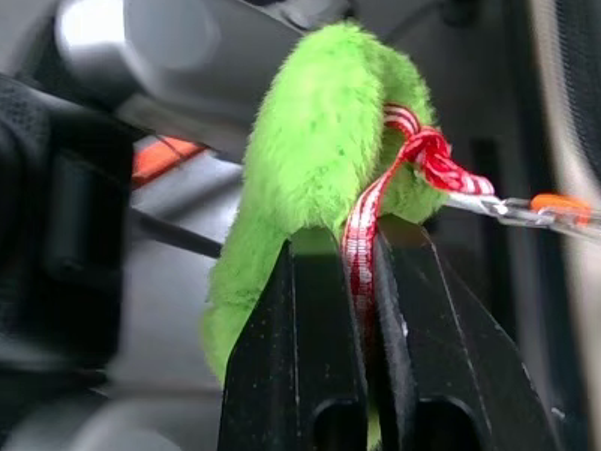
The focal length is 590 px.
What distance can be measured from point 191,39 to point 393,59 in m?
0.23

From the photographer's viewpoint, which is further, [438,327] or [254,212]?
[254,212]

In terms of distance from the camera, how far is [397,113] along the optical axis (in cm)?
10.8

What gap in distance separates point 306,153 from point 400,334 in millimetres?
39

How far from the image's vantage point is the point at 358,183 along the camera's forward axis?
9.5cm

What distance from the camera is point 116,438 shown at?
254 millimetres

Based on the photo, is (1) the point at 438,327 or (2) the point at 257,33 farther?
(2) the point at 257,33

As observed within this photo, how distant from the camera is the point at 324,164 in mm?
95

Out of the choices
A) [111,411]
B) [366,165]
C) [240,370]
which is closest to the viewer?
[240,370]

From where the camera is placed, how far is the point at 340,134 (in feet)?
0.32

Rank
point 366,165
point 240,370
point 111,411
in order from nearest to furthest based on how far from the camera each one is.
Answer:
1. point 240,370
2. point 366,165
3. point 111,411

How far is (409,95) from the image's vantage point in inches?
4.58

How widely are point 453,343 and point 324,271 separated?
18 mm

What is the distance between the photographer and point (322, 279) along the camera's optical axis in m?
0.08

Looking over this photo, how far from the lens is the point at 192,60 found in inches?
12.59

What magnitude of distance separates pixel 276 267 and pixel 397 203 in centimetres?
3.6

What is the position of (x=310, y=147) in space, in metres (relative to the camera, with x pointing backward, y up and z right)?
(-0.098, 0.013, 0.002)

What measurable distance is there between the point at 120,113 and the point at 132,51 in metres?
0.04

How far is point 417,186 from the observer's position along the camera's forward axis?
111 millimetres

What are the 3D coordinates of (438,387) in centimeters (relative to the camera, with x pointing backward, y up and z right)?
(-6.3, -1.7, 1.4)

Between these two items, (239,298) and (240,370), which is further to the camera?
(239,298)

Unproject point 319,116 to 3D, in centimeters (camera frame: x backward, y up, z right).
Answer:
(-9.9, 1.8, 0.3)
